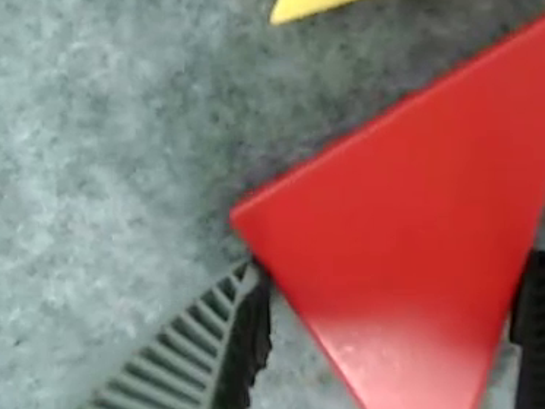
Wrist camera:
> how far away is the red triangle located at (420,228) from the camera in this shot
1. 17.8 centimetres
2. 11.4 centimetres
2
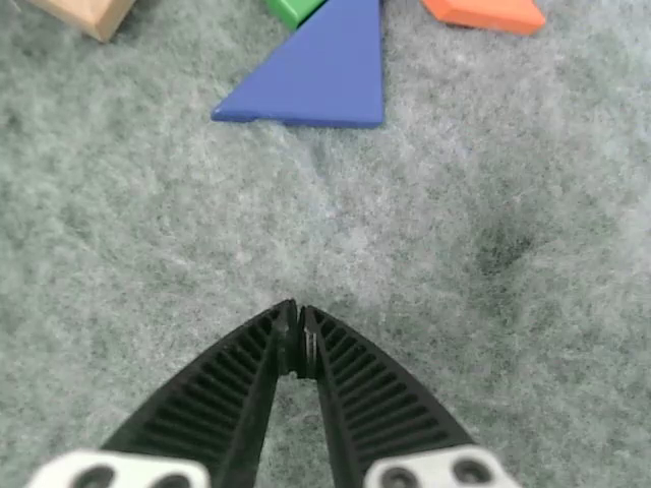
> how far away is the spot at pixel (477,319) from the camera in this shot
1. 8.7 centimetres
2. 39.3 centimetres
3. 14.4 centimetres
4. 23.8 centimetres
3
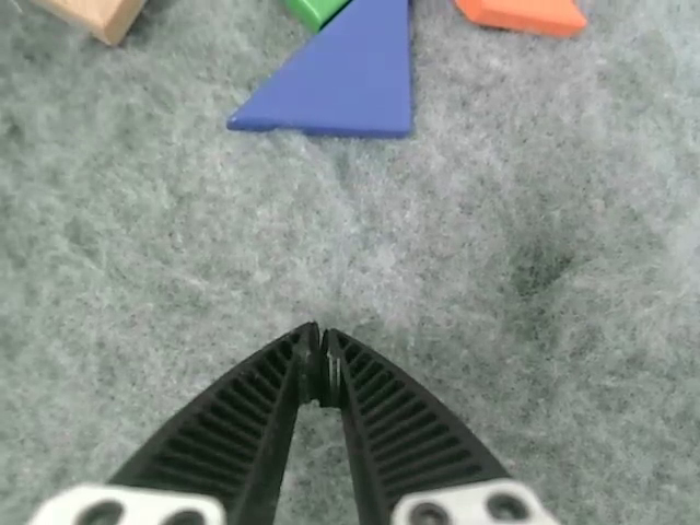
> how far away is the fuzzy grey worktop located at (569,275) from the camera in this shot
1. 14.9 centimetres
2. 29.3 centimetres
1
